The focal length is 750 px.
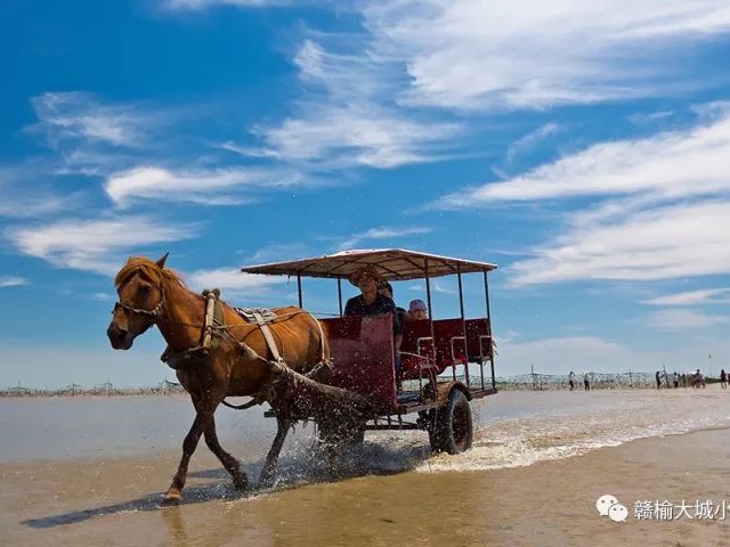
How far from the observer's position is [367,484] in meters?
8.37

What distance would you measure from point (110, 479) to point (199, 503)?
116 inches

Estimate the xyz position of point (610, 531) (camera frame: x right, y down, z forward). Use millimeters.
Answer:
(1830, 1925, 5587)

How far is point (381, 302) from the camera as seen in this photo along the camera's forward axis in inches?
381

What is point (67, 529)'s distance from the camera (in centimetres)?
634

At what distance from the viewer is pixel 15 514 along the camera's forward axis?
717 cm

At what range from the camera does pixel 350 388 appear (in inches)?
361

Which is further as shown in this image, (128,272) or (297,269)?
(297,269)

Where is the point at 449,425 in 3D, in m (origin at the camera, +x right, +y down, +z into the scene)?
(1.16, 2.09, 10.30)

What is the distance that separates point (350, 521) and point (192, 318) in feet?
8.21

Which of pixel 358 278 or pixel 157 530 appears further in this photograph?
pixel 358 278

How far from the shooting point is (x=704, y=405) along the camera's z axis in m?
25.2

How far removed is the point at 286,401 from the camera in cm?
894

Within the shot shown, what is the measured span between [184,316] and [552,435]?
376 inches

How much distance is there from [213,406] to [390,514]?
2069 mm

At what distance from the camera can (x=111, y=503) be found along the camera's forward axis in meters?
7.73

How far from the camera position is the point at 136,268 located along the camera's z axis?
6.94 m

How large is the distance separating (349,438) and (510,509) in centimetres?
368

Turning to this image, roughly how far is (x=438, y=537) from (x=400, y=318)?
516cm

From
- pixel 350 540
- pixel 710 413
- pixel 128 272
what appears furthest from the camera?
pixel 710 413

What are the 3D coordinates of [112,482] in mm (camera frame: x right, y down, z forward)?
(-3142, 2605, 9383)

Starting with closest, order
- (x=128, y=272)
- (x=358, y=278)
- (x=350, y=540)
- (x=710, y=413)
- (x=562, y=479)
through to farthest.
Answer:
(x=350, y=540) → (x=128, y=272) → (x=562, y=479) → (x=358, y=278) → (x=710, y=413)

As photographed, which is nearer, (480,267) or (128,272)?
(128,272)
